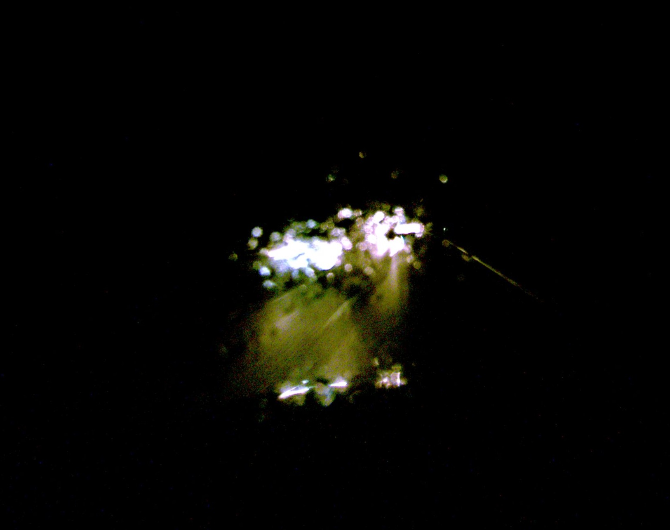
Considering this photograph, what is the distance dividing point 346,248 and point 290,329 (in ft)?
20.7

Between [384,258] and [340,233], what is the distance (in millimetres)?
5932

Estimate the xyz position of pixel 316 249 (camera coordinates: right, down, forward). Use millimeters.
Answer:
(-541, -473, 12331)

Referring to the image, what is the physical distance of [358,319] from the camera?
6.80 meters

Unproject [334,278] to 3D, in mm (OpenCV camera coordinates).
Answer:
(-7, 377, 12101)

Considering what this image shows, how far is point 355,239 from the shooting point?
40.1 ft

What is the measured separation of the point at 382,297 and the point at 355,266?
412cm

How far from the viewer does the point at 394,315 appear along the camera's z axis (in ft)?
22.7

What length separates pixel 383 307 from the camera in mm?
7371

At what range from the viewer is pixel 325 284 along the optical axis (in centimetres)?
1234

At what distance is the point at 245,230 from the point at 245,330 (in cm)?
3967

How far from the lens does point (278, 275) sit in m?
12.5

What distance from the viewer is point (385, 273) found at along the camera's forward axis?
39.4 ft

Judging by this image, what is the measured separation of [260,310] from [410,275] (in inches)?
215

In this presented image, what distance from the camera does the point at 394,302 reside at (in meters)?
7.68

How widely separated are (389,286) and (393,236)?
30.5 meters

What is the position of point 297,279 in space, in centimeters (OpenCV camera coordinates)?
(-108, 41, 1229)

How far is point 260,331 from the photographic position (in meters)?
6.33
